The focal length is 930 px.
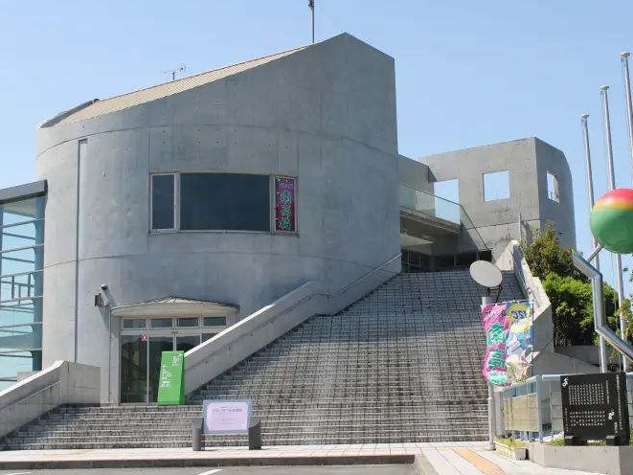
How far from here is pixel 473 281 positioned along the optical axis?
34583 mm

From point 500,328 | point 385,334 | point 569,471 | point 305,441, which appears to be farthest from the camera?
point 385,334

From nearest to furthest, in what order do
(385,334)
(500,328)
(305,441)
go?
(500,328)
(305,441)
(385,334)

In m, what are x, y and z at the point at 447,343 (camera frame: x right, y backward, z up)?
(3.78, -26.87, -3.05)

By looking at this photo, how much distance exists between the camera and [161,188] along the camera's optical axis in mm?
31618

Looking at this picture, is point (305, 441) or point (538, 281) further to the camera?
point (538, 281)

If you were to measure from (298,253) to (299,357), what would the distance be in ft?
21.0

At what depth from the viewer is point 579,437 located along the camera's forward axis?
13444 millimetres

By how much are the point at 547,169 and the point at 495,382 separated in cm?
3243

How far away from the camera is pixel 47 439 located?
22938 mm

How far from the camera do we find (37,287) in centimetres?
3356

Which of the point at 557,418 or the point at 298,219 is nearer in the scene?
the point at 557,418

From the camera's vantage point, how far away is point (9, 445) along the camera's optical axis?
75.2 ft

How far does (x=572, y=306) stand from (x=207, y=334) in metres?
13.5

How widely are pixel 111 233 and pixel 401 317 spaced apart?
33.3ft

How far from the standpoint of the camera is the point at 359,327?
29.2 metres

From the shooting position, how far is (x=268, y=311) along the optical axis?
28.3m

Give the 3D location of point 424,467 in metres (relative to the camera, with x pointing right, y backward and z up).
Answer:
(1.60, -13.79, -3.41)

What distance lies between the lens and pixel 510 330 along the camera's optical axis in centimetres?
1735

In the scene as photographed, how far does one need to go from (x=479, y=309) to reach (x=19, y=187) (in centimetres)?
1692

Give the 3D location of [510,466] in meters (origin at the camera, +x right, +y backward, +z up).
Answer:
(2.89, -13.83, -3.40)

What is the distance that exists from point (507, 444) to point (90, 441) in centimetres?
1068

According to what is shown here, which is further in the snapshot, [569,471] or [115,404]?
[115,404]
